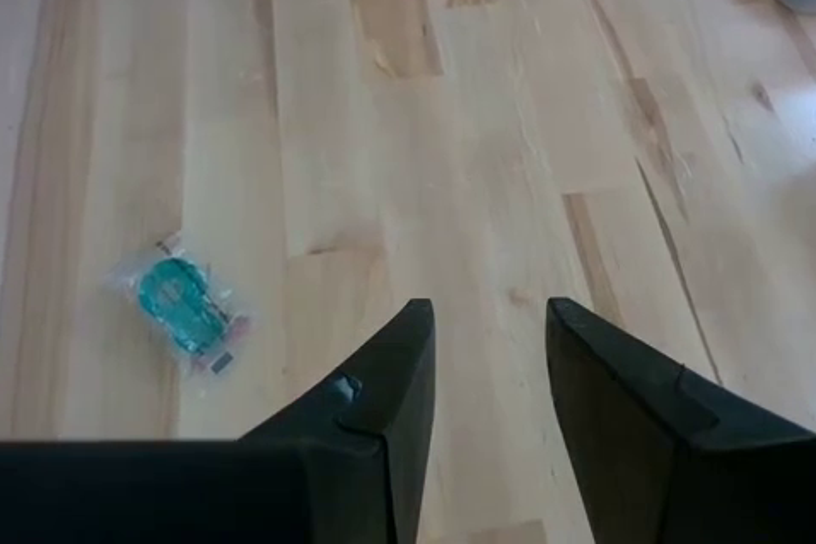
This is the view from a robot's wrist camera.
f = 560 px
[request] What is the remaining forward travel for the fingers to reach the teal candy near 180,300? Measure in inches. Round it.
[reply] About 4 inches, forward only.
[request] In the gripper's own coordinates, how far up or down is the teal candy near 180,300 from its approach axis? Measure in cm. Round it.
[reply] Go 5 centimetres down.
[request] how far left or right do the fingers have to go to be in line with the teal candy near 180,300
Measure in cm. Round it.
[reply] Probably 12 centimetres to the left.
